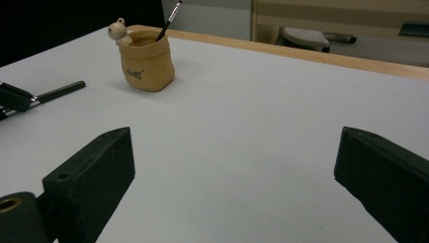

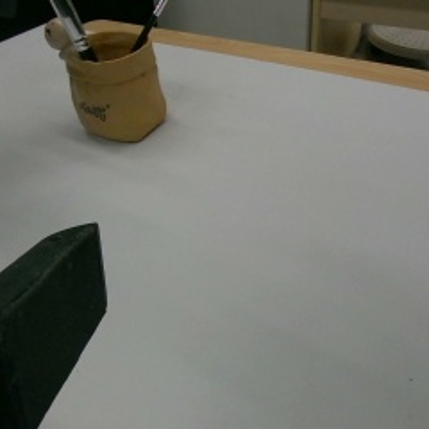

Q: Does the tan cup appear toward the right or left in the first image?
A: left
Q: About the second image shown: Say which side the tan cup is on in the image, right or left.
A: left
